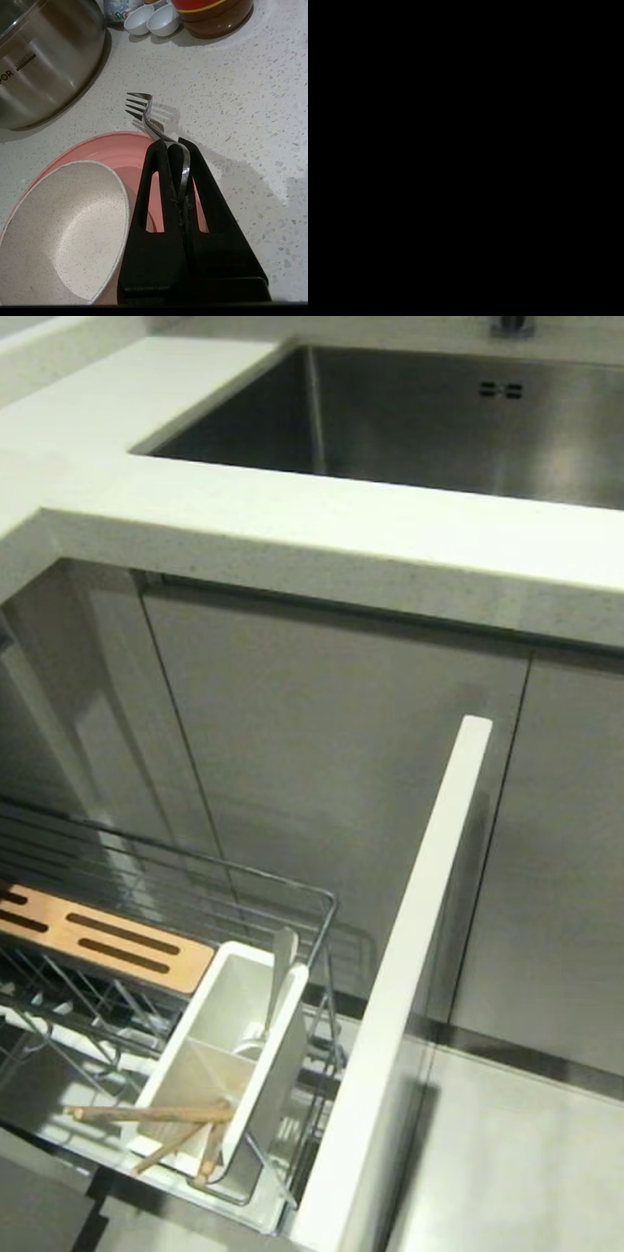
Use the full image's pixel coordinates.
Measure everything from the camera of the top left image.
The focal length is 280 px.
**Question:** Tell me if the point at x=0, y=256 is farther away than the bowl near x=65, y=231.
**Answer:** no

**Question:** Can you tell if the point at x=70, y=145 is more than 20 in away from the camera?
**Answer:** no

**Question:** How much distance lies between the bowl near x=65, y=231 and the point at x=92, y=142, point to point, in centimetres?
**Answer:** Measured in 3D, the distance from the bowl near x=65, y=231 to the point at x=92, y=142 is 8.7 cm.

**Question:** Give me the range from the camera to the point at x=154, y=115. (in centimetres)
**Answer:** The distance between the lens and the point at x=154, y=115 is 28.9 cm.

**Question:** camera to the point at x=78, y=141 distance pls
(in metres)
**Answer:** Relative to the camera, the point at x=78, y=141 sits at a depth of 0.325 m.

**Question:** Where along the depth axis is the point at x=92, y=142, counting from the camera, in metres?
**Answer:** The estimated depth of the point at x=92, y=142 from the camera is 0.272 m.

